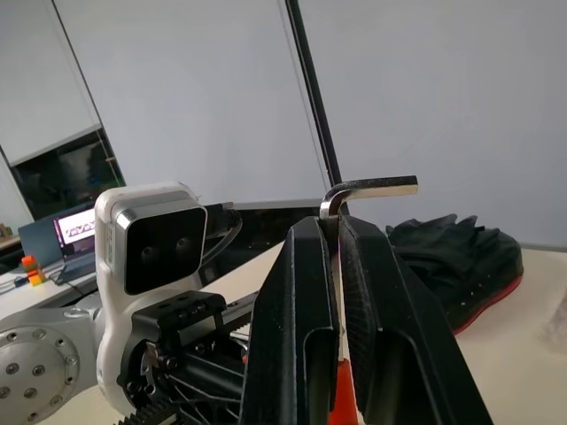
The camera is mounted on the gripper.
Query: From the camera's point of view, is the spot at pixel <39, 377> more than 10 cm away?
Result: Yes.
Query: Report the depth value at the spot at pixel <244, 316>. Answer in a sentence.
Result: I'd estimate 17.0 cm.
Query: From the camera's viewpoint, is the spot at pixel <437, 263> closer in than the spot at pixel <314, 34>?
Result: Yes.
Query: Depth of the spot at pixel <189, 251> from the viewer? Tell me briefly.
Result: Roughly 16.9 cm.
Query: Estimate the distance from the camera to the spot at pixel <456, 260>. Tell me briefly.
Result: Approximately 43.3 cm.
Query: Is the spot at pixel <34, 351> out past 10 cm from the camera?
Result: Yes.
